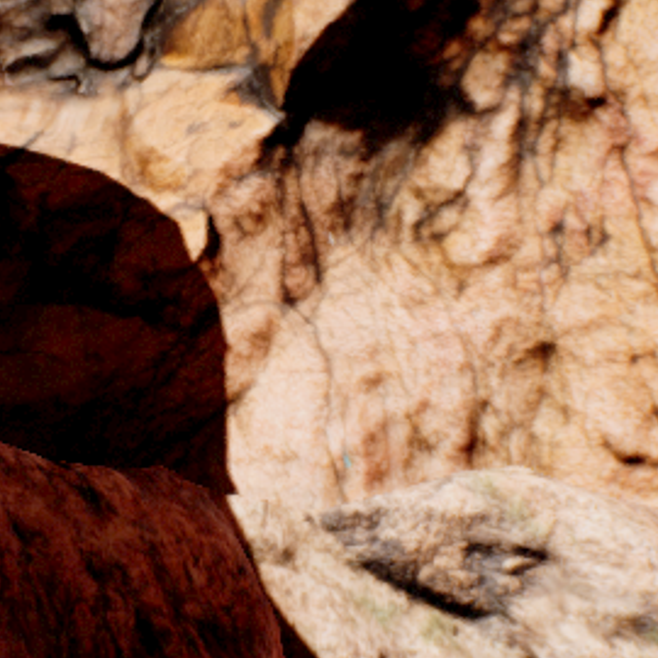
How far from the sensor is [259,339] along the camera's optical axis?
36.4ft

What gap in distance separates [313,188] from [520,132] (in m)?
3.63

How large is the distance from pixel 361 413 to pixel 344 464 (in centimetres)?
90

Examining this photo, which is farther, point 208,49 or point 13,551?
point 208,49

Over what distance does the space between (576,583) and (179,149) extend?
26.9 ft

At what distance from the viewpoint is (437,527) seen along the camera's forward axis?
946 centimetres

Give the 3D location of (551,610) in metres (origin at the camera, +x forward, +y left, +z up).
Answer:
(9.42, -2.36, -3.15)

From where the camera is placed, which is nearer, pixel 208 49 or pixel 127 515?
pixel 127 515

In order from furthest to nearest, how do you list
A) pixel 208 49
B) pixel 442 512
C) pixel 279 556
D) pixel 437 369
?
1. pixel 208 49
2. pixel 437 369
3. pixel 442 512
4. pixel 279 556

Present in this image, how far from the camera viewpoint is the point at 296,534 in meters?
9.14

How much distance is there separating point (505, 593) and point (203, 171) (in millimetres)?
7176

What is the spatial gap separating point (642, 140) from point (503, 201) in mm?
2500

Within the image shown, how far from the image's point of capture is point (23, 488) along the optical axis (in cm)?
585

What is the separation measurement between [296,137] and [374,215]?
2060 millimetres

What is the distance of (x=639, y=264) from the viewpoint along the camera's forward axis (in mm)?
14309

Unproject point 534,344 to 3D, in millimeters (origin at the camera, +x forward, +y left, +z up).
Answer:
(13531, -3133, -258)

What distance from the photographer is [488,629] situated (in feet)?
31.6

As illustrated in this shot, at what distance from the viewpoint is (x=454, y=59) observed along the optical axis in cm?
1410

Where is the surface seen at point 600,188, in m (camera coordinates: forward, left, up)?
(14.50, -4.39, 2.37)

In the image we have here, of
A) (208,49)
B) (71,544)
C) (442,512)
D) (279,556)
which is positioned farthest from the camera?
(208,49)

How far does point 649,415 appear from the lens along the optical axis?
13730mm

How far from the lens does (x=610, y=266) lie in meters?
14.2
